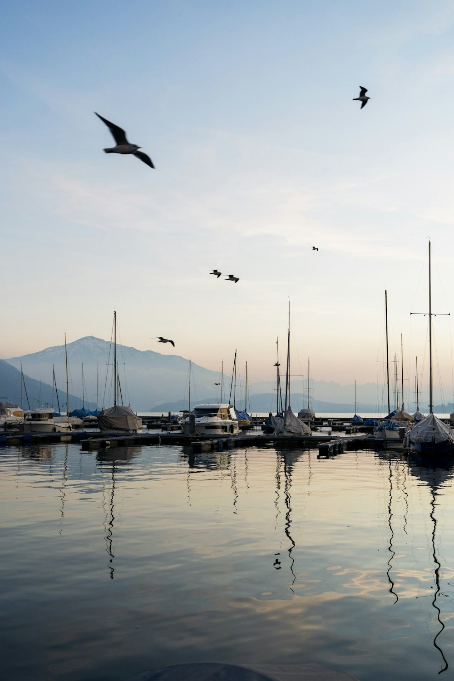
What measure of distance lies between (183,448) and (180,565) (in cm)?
4212

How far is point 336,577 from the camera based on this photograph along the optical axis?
45.8 feet

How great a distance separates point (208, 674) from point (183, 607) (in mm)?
5948

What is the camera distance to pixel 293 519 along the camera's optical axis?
2122cm

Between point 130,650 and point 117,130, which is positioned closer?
point 130,650

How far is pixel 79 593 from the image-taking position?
12.6 m

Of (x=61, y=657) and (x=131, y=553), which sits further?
(x=131, y=553)

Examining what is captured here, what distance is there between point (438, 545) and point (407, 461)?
2982 centimetres

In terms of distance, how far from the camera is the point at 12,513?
21.8 meters

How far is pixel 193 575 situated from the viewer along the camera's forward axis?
14.0 metres

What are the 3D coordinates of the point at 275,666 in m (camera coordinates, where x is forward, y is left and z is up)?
(6.66, -0.54, -3.65)

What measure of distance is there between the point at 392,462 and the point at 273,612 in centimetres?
3527

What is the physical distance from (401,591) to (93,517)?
1165cm

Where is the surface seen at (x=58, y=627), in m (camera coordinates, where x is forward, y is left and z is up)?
(10.64, 3.02, -5.13)

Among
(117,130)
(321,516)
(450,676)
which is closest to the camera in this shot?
(450,676)

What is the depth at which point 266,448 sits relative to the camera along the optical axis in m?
58.0

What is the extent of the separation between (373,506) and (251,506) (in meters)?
5.08

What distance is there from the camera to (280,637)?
10.2 meters

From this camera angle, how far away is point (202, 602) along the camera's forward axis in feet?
39.5

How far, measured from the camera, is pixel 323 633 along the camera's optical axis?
411 inches

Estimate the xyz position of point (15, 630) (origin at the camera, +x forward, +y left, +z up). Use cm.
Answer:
(1045, 372, -511)

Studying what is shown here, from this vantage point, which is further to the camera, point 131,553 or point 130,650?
point 131,553

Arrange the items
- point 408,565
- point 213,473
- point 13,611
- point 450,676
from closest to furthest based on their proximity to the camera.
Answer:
1. point 450,676
2. point 13,611
3. point 408,565
4. point 213,473
